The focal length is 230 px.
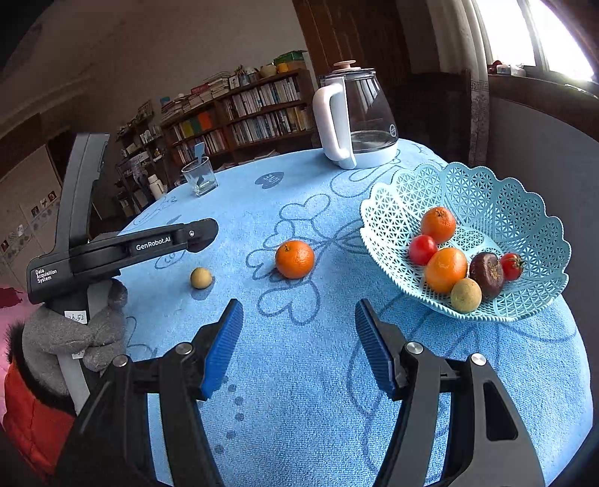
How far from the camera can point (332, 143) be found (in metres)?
0.339

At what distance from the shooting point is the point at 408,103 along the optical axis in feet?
4.439

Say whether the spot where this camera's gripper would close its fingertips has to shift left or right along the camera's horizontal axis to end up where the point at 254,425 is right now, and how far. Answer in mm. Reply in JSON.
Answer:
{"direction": "left", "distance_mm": 30}

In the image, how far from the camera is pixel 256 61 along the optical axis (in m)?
1.466

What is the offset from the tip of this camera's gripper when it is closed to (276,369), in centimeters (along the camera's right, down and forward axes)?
(-1.7, 5.9, 2.8)

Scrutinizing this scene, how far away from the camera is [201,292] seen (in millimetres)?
247

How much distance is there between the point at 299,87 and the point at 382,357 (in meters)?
1.906

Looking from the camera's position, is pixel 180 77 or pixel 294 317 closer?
pixel 294 317

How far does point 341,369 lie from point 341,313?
0.165 ft

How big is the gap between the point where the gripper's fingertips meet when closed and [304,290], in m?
0.085

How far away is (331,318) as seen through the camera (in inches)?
7.22

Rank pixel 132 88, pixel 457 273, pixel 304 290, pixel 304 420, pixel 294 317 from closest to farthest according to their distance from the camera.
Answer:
pixel 304 420, pixel 457 273, pixel 294 317, pixel 304 290, pixel 132 88

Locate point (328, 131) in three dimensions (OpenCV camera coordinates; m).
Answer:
(0.050, -0.178, 0.326)

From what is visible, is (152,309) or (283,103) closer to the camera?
(152,309)

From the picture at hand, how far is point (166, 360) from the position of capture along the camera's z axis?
0.216 ft

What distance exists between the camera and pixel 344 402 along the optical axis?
12.6cm

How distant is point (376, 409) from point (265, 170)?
0.490 metres

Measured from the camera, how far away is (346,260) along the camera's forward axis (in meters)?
0.229

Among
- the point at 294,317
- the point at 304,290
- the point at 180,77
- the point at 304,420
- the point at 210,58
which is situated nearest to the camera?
the point at 304,420

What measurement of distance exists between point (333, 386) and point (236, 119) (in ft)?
6.937

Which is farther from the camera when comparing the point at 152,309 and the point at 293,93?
the point at 293,93

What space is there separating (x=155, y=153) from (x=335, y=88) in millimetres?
2940

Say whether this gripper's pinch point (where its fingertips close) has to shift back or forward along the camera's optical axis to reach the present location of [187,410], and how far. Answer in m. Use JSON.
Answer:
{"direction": "back", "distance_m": 0.082}

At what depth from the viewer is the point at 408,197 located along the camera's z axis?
0.239 metres

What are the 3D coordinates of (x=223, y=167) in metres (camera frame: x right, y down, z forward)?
(-0.759, -0.803, 2.194)

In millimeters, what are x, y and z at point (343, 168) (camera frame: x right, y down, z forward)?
(87, -144, 410)

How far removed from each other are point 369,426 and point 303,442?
4.3 cm
